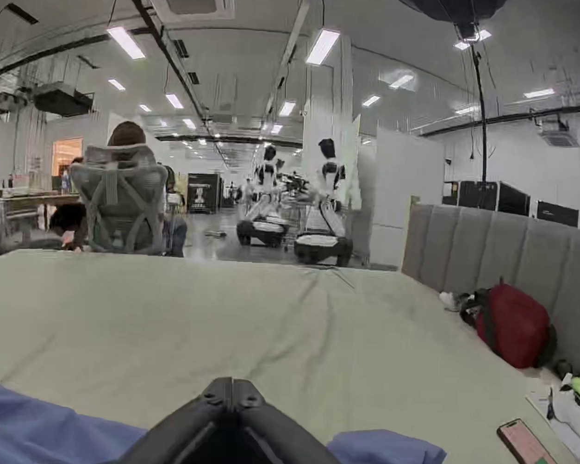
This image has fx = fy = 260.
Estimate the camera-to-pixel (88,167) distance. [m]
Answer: 0.963
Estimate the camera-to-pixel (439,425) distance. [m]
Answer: 0.294
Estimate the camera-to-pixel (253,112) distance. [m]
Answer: 8.011
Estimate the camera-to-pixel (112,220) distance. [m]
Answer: 1.174
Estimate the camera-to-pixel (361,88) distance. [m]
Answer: 6.548
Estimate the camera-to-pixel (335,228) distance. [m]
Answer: 3.232
